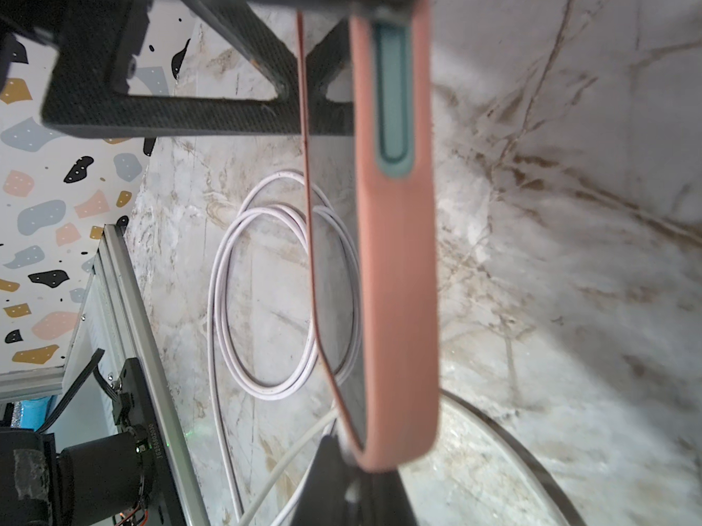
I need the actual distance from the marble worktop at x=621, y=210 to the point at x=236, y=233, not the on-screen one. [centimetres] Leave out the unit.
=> 23.2
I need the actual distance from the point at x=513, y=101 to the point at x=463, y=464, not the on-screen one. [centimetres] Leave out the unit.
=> 14.4
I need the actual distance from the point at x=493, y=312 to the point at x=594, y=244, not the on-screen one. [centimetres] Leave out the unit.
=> 4.3
